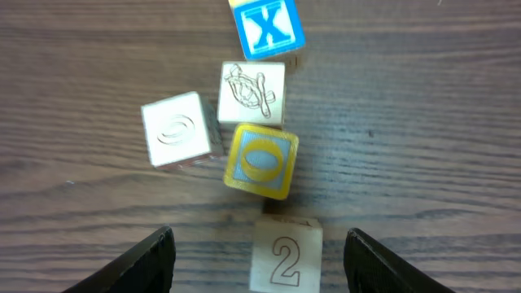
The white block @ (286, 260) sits 0.113 m from the camera.
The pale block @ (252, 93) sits 0.124 m from the camera.
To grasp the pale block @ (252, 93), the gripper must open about 0.030 m.
